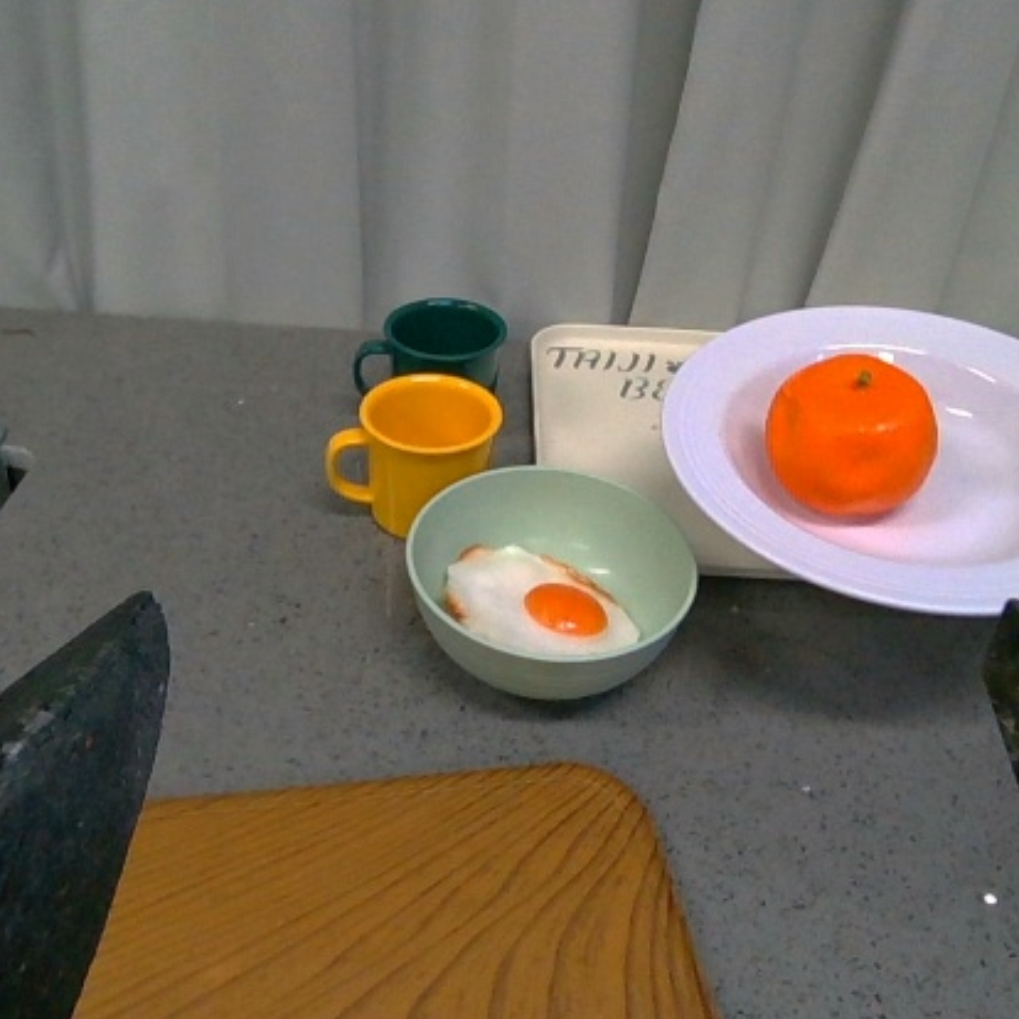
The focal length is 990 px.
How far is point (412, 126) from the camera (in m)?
0.664
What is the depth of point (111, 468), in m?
0.588
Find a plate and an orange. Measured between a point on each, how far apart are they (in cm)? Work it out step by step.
Plate: at (998, 527), depth ~ 42.0 cm
Orange: at (850, 424), depth ~ 42.2 cm
Offset across the image ~ 7.8 cm
Depth offset = 42.2 - 42.0 = 0.2 cm
Distance = sqrt(offset across the image**2 + depth offset**2) = sqrt(7.8**2 + 0.2**2) = 7.8 cm
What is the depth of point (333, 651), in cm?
47.0
